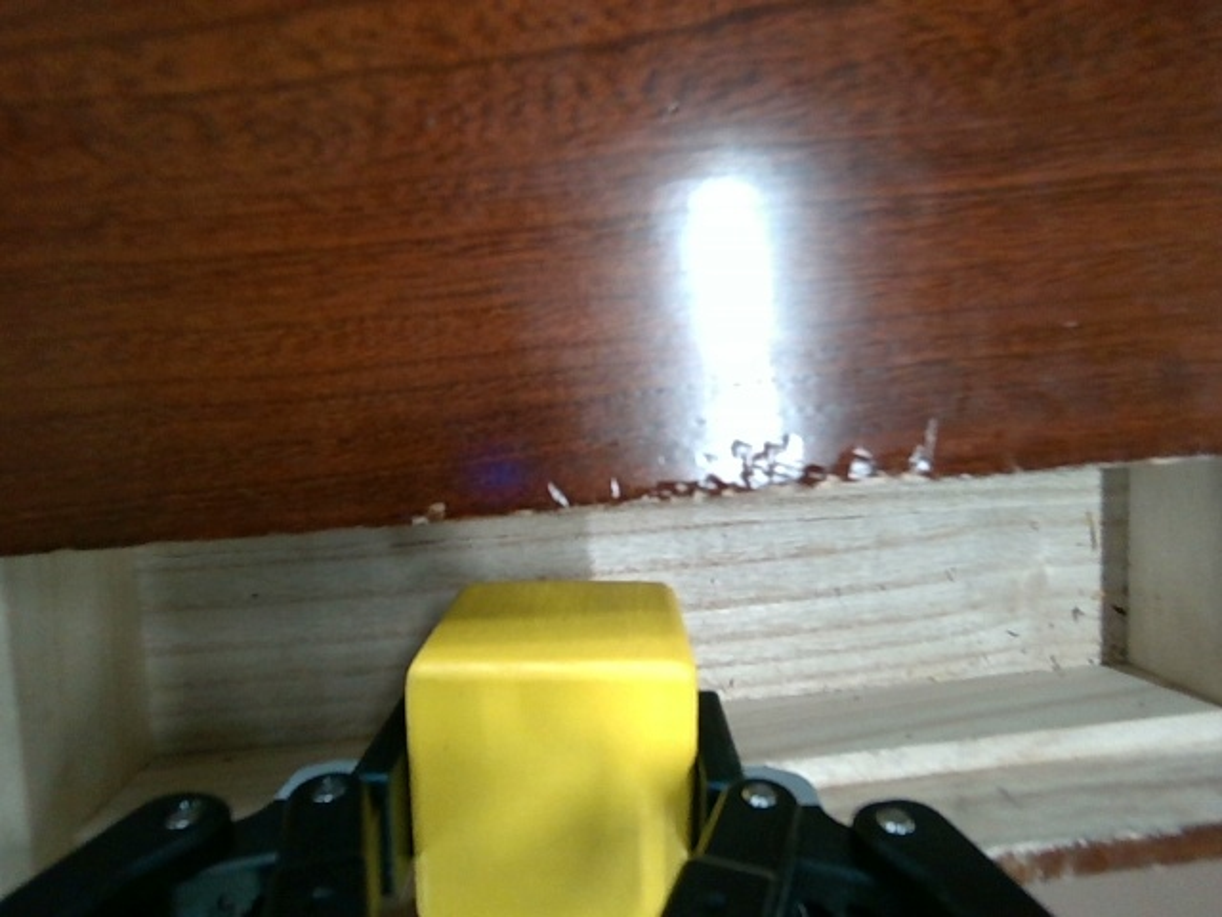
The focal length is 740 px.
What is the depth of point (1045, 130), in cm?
14.0
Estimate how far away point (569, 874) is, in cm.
13.1
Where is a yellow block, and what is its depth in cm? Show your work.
Location: (548, 688)
Edge pixels: (409, 749), (695, 749)
Size in pixels = 695 - 409 = 286 px
Actual size ≈ 5.0 cm
Distance from the camera = focal length · actual size / size in pixels = 740 · 5.0 / 286 = 12.9 cm
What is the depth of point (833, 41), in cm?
13.4
